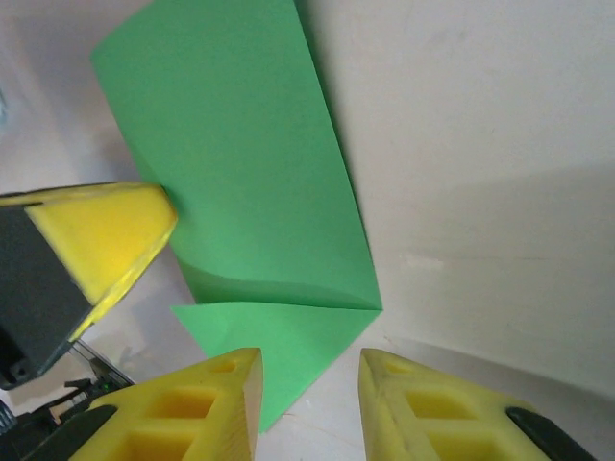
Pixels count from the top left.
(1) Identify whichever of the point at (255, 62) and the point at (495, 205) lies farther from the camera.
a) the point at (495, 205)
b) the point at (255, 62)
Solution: b
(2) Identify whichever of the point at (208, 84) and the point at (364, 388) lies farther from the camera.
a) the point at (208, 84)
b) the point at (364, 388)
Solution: a
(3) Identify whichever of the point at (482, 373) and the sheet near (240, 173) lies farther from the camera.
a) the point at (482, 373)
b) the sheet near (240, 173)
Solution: b
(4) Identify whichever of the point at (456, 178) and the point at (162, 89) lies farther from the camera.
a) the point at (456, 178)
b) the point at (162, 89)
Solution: b
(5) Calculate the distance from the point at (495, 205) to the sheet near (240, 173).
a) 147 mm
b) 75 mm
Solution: b
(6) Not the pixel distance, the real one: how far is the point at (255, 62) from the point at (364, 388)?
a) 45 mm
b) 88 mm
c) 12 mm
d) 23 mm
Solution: b
